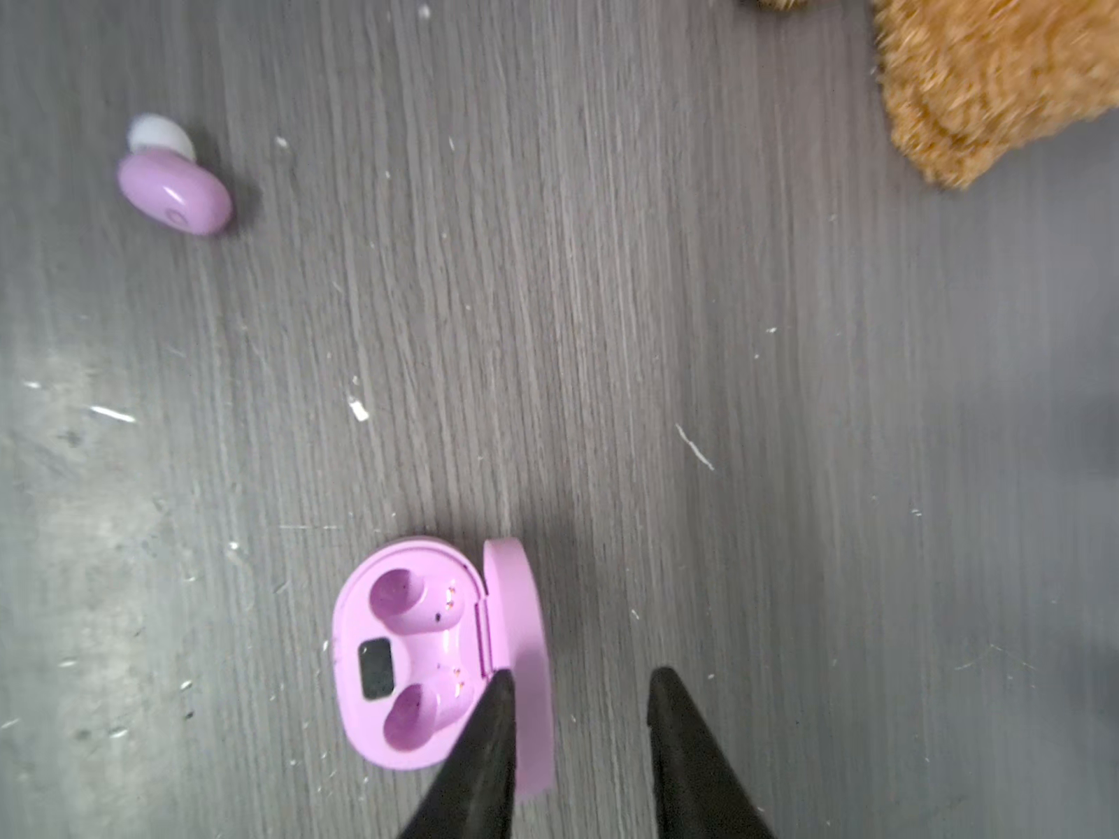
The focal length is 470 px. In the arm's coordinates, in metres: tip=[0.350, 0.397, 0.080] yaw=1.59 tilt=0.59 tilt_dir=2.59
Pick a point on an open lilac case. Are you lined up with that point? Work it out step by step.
Open lilac case: at (411, 654)
Spot straight below the gripper: (558, 657)
Offset right in the image: about -0.032 m
Offset up in the image: about -0.006 m
Image right, in the arm's axes = (cos(yaw), sin(yaw)) = (cos(1.59), sin(1.59)) = (-0.019, 1.000)
Image up, in the arm's axes = (-sin(yaw), cos(yaw)) = (-1.000, -0.019)
Move = offset right * image right + offset up * image up = -0.032 * (-0.019, 1.000) + (-0.006) * (-1.000, -0.019) = (0.007, -0.032) m
New position = tip + move = (0.350, 0.397) + (0.007, -0.032) = (0.357, 0.365) m
Distance to move = sqrt(0.007^2 + (-0.032)^2) = 0.033 m
Lined up (within 0.02 m)? 0.033 >= 0.02, so no
